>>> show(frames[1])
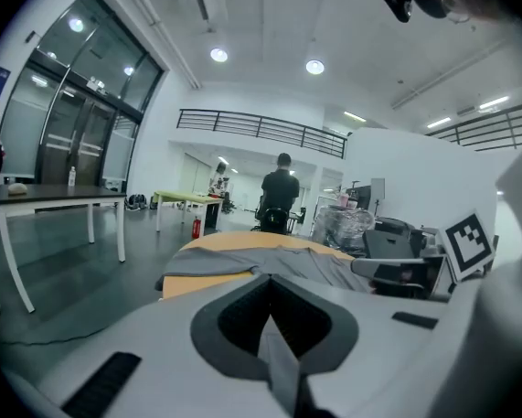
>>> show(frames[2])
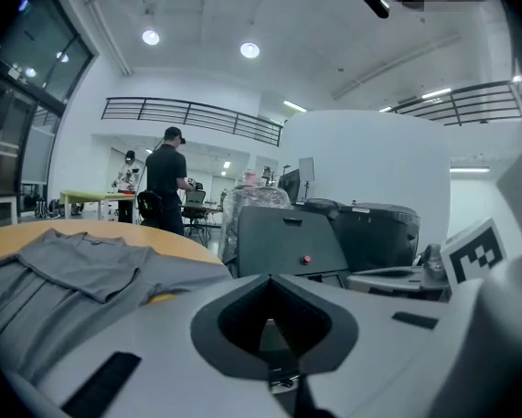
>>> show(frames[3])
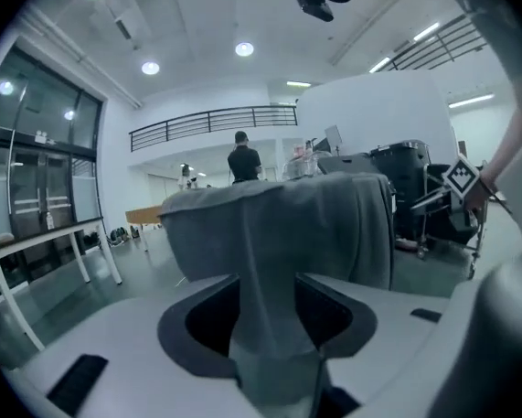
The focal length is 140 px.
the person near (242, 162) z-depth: 1.8 m.
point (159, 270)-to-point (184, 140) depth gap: 2.5 m.
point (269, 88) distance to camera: 4.6 m.
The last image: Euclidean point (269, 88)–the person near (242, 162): 5.2 m.
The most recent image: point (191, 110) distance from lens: 3.9 m.
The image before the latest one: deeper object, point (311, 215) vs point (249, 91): Point (249, 91).
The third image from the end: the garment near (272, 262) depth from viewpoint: 0.6 m.
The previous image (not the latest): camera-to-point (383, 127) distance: 1.3 m.
